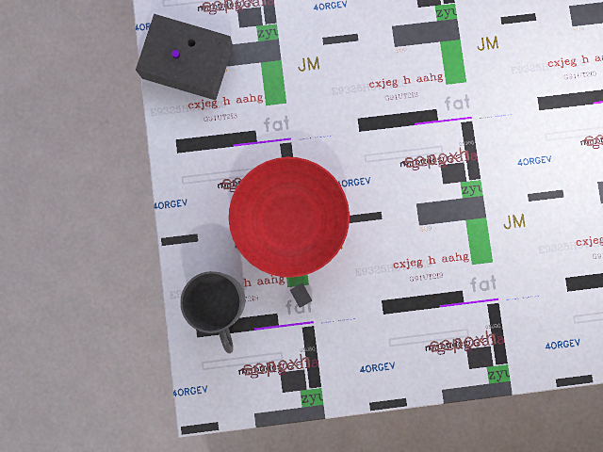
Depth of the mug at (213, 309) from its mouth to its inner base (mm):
87
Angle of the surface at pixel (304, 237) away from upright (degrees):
84
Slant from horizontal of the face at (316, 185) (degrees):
46
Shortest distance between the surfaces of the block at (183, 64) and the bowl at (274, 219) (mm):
138
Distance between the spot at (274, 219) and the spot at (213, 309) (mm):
172
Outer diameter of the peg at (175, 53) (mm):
11
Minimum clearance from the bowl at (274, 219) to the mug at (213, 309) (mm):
34
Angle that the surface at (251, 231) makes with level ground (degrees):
42
